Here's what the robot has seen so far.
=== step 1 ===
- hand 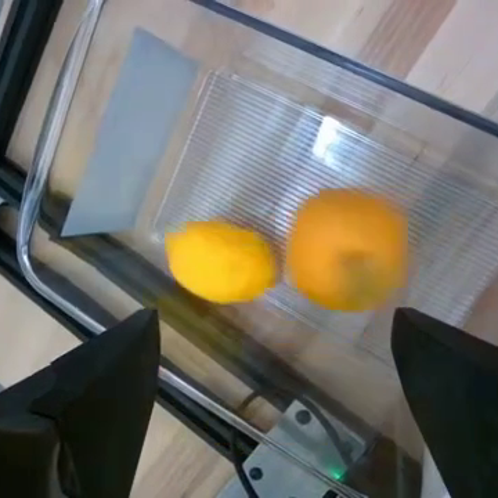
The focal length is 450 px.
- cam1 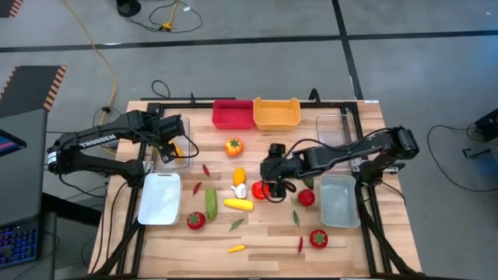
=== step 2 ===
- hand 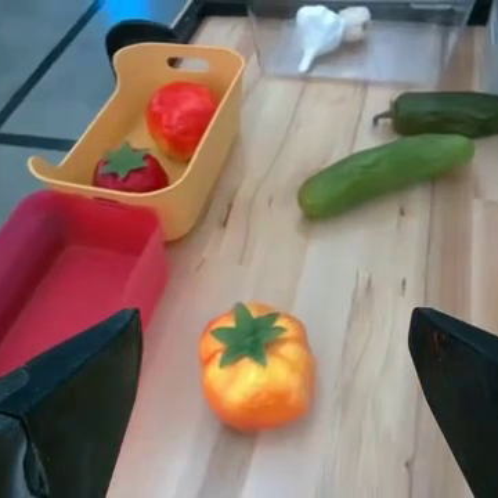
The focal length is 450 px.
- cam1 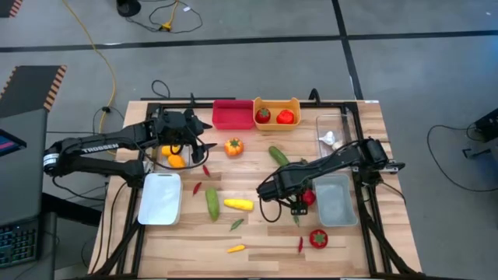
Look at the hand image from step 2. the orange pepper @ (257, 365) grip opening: 7 cm
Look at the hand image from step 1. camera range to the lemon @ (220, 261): 25 cm
